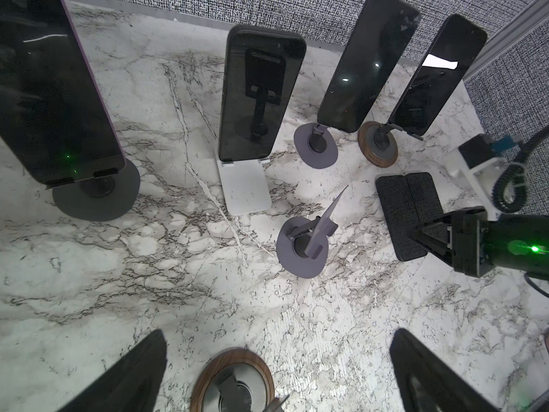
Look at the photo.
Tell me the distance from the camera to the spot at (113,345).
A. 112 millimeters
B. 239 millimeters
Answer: B
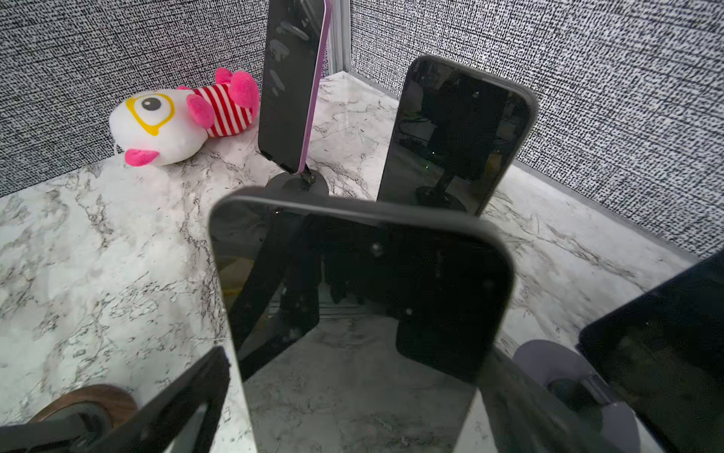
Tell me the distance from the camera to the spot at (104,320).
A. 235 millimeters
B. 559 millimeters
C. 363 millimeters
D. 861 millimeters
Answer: A
